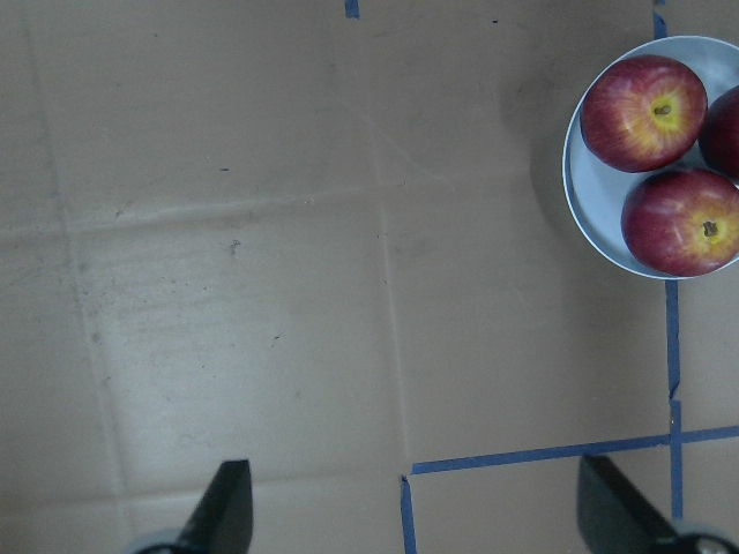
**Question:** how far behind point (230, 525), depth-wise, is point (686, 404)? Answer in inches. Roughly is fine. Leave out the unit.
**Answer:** 13

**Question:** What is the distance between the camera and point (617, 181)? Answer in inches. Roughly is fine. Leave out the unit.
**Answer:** 16

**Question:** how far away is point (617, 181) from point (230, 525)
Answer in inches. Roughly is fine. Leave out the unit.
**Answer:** 15

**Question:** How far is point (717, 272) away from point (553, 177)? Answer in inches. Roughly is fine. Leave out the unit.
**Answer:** 6

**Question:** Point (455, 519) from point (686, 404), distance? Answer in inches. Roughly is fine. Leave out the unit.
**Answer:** 9

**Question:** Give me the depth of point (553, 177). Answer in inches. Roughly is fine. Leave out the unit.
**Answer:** 17

